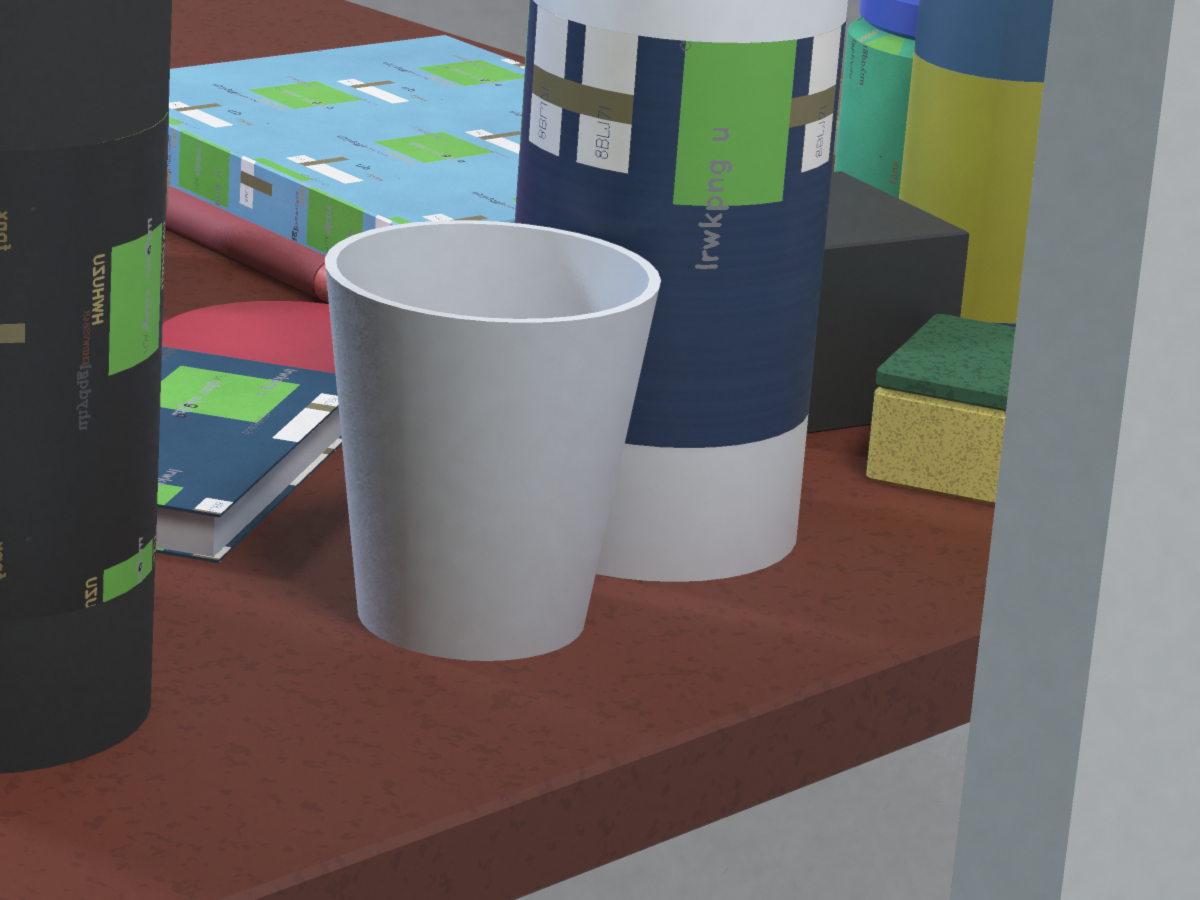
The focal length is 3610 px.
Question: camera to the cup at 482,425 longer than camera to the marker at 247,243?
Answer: No

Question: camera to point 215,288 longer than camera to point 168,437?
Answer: Yes

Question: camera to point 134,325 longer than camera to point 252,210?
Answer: No

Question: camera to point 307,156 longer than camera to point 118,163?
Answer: Yes

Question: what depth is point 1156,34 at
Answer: 19.1 in

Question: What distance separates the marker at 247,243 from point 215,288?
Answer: 1.0 in

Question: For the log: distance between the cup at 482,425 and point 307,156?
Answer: 15.3 in

